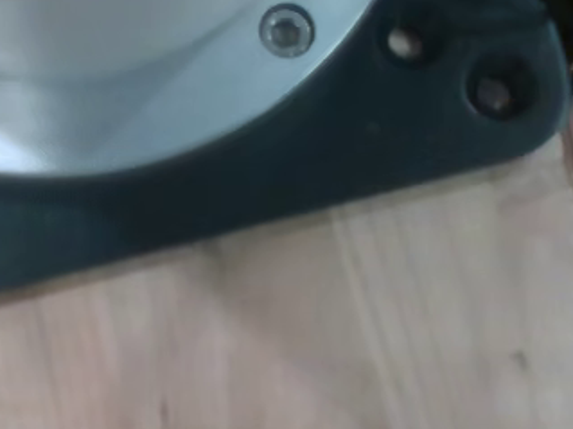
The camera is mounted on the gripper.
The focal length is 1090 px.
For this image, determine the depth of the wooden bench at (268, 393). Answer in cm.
18.0 cm
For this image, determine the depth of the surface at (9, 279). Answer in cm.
17.5 cm
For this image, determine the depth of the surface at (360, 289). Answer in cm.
18.4 cm
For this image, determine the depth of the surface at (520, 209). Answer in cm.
18.8 cm
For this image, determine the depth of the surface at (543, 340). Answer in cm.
18.6 cm
